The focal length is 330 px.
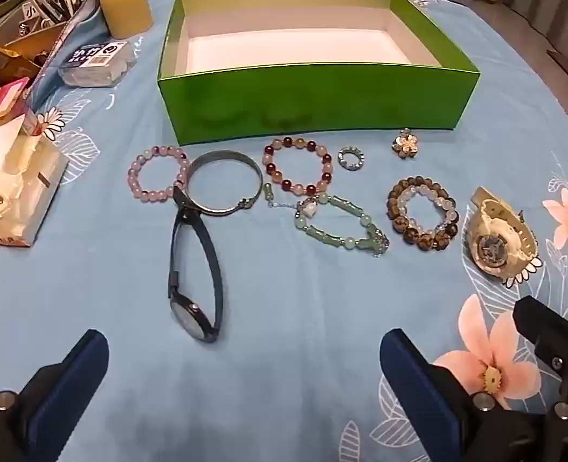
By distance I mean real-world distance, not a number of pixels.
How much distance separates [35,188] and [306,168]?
230mm

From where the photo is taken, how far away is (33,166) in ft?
0.699

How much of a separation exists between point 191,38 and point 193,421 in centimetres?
41.8

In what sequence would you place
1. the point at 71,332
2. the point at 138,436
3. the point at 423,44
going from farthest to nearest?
the point at 423,44, the point at 71,332, the point at 138,436

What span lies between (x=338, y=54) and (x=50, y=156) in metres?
0.326

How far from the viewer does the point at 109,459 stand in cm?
15.1

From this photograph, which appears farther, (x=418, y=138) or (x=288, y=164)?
(x=418, y=138)

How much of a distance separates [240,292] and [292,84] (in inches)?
6.16

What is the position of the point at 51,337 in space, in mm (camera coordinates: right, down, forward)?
(-166, 78, 187)

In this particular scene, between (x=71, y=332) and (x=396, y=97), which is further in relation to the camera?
(x=396, y=97)

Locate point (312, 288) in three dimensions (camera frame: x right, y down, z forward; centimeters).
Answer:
(1.9, 3.8, 21.6)

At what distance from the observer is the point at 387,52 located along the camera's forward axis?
14.13 inches

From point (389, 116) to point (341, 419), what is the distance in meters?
0.245

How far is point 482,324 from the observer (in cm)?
20.6

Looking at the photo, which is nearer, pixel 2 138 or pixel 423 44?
pixel 2 138

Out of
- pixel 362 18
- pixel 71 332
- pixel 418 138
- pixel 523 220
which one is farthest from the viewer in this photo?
pixel 362 18

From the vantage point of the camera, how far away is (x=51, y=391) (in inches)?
2.47

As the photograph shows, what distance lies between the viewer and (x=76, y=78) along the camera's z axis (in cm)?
31.3

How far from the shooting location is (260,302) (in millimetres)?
210

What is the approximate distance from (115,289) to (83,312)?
3.0 centimetres

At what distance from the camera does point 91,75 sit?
1.013 ft

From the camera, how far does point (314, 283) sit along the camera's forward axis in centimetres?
21.8

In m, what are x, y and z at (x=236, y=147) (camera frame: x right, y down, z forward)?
(-0.039, -0.071, 0.274)
